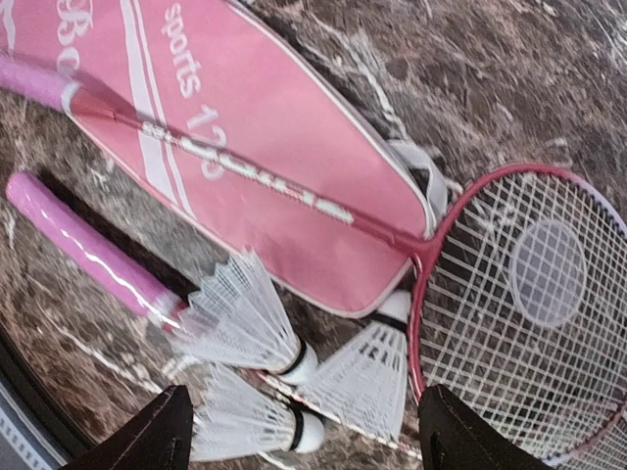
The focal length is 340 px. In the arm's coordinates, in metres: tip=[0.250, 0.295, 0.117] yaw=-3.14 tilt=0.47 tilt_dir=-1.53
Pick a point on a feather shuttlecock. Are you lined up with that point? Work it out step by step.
Feather shuttlecock: pixel (236, 325)
Where the gripper would land: (309, 325)
Gap right in the picture ≈ -0.032 m
Gap up in the picture ≈ 0.013 m
Picture right, in the arm's axes = (cos(yaw), sin(yaw)) = (cos(-3.14), sin(-3.14)) = (-1.000, -0.002)
Picture up, in the arm's axes = (-sin(yaw), cos(yaw)) = (0.002, -1.000)
Move = gap right × picture right + gap up × picture up = -0.032 × (-1.000, -0.002) + 0.013 × (0.002, -1.000) = (0.032, -0.013) m
Target = tip + move = (0.250, 0.295) + (0.032, -0.013) = (0.282, 0.282) m
Length of the move = √(0.032² + (-0.013)²) = 0.035 m
Lined up (within 0.02 m)? 0.035 ≥ 0.02, so no
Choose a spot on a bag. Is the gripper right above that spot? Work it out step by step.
Bag: pixel (199, 68)
Where the gripper would land: (309, 325)
Gap right in the picture ≈ -0.066 m
Gap up in the picture ≈ 0.156 m
Picture right, in the arm's axes = (cos(yaw), sin(yaw)) = (cos(-3.14), sin(-3.14)) = (-1.000, -0.002)
Picture up, in the arm's axes = (-sin(yaw), cos(yaw)) = (0.002, -1.000)
Move = gap right × picture right + gap up × picture up = -0.066 × (-1.000, -0.002) + 0.156 × (0.002, -1.000) = (0.066, -0.156) m
Target = tip + move = (0.250, 0.295) + (0.066, -0.156) = (0.316, 0.139) m
Length of the move = √(0.066² + (-0.156)²) = 0.169 m
Lined up (within 0.02 m)? 0.169 ≥ 0.02, so no
